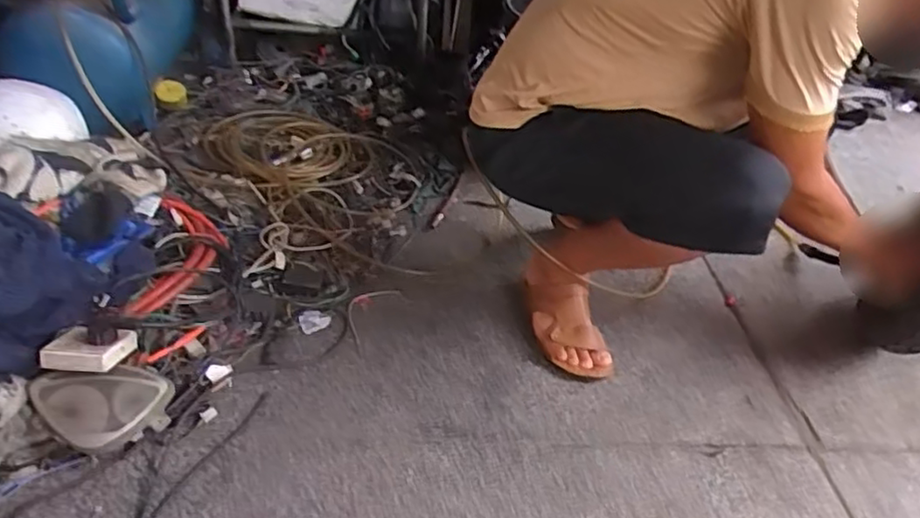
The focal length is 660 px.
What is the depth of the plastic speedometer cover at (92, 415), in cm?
89.8
